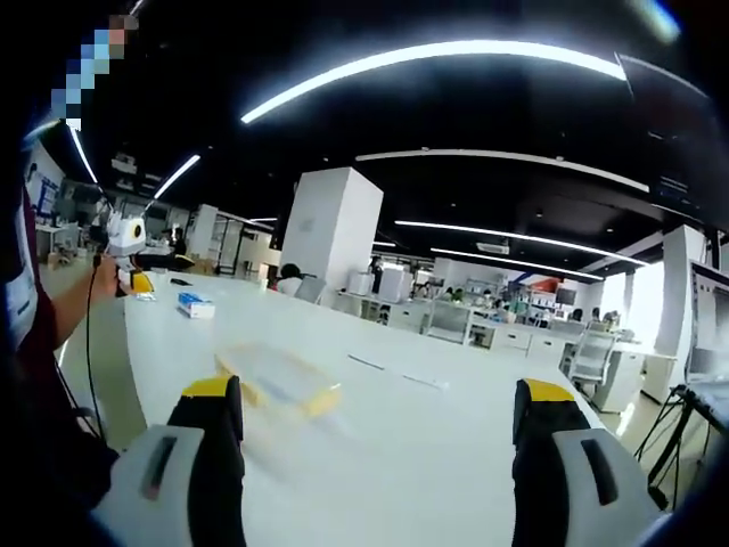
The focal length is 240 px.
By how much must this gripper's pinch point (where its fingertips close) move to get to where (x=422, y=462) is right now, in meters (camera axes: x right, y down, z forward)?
(0.050, 0.203, 0.131)

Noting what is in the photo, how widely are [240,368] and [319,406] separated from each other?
0.866ft

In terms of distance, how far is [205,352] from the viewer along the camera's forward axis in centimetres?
42.6

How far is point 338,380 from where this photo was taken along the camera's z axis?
503 millimetres

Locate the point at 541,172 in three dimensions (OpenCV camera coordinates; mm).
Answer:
(2230, -1429, 2505)

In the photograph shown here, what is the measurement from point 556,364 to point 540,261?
4348mm

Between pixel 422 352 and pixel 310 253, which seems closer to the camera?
pixel 422 352

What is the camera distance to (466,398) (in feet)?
1.63

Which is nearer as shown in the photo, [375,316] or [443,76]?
[443,76]

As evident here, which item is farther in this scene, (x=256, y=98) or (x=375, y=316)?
(x=375, y=316)

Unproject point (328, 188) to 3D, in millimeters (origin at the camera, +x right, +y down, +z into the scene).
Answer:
(-753, -1343, 3424)

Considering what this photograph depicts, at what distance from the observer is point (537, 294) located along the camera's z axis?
504.5 centimetres

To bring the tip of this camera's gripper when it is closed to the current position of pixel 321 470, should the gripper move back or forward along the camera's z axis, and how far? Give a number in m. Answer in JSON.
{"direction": "forward", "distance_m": 0.088}

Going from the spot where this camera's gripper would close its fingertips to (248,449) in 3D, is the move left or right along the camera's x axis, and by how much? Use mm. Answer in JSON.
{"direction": "left", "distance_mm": 173}

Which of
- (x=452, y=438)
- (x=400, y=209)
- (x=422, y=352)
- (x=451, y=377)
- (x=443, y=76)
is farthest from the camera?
(x=400, y=209)

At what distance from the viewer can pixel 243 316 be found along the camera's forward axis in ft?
2.69

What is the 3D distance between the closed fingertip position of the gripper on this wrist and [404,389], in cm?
44.7

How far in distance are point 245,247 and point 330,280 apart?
137.20 inches

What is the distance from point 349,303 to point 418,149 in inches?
95.51

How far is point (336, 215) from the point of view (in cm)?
328.9

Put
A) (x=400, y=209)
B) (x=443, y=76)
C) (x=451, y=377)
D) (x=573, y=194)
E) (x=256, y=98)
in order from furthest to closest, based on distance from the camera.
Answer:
(x=400, y=209) → (x=573, y=194) → (x=256, y=98) → (x=443, y=76) → (x=451, y=377)

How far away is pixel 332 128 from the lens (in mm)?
2677

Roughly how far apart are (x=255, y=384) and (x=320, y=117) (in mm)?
3082

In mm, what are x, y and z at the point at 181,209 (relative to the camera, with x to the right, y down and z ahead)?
(-5466, -1892, 4821)

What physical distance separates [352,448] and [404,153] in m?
3.32

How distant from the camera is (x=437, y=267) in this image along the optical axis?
6116 mm

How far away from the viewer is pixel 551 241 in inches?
169.05
